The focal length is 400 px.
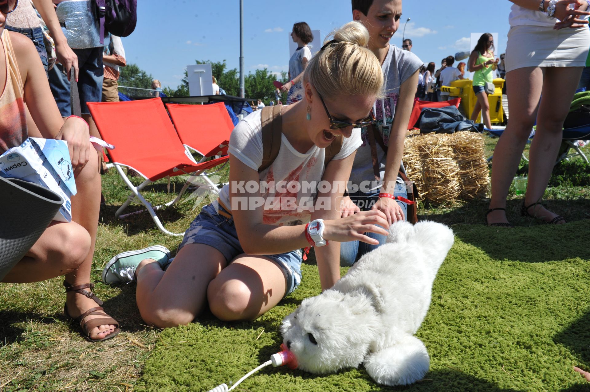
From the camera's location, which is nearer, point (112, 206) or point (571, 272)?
point (571, 272)

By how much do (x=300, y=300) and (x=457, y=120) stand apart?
4089 millimetres

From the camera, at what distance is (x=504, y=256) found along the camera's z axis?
2730 millimetres

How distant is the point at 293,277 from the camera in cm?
223

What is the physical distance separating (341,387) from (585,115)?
4260mm

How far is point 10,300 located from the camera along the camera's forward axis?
6.86 ft

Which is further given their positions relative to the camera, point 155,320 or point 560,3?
point 560,3

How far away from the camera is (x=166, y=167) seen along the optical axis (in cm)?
385

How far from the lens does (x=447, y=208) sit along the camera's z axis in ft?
13.7

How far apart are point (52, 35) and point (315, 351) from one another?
262 cm

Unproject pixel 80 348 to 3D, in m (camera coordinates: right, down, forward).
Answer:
(-0.93, 0.66, 1.75)

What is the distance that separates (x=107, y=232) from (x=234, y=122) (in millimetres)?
4630

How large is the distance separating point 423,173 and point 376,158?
187 cm

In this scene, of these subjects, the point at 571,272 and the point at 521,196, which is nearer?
the point at 571,272

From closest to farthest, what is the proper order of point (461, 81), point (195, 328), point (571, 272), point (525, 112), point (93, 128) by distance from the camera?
point (195, 328) → point (571, 272) → point (525, 112) → point (93, 128) → point (461, 81)

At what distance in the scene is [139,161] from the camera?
392 centimetres

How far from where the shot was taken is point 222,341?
180 centimetres

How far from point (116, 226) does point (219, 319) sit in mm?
1956

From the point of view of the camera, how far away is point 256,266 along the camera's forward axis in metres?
2.08

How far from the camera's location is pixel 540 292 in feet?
7.30

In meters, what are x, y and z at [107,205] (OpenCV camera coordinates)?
(-1.94, 0.10, 4.16)

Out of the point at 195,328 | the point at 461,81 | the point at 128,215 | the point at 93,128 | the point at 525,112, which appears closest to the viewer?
the point at 195,328

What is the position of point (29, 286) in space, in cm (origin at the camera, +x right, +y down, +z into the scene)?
(-148, 51, 225)
